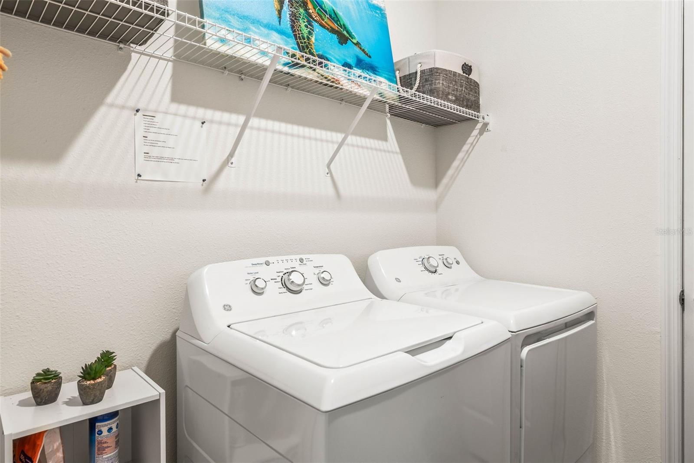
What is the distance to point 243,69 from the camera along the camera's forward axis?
135 centimetres

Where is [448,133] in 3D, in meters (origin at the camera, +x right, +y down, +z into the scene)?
(0.51, -0.49, 2.04)

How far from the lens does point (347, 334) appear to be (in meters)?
0.94

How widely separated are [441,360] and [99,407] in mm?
754

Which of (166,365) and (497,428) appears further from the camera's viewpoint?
(166,365)

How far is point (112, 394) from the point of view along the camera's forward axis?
0.97m

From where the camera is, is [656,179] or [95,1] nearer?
[95,1]

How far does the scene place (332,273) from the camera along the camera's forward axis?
1.36m

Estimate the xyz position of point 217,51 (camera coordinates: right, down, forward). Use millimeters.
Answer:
(-374, -522, 1181)

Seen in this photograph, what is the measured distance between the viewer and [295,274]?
1257 mm

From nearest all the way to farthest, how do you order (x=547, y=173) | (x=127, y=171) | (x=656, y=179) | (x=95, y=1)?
(x=95, y=1) → (x=127, y=171) → (x=656, y=179) → (x=547, y=173)

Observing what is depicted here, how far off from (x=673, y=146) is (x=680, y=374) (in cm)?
77

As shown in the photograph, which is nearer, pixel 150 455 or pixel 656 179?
pixel 150 455

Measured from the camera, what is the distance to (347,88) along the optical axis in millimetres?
1486

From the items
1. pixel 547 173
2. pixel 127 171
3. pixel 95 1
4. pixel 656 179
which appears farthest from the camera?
pixel 547 173

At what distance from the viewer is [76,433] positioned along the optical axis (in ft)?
3.47

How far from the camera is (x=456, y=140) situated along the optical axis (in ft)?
6.59

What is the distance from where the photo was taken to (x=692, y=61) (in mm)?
1346

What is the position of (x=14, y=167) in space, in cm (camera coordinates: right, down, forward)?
(-81, -16, 99)

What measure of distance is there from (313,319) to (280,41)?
924 mm

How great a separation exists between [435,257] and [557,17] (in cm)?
109

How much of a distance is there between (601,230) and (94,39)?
177 cm

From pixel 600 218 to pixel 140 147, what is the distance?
160 centimetres
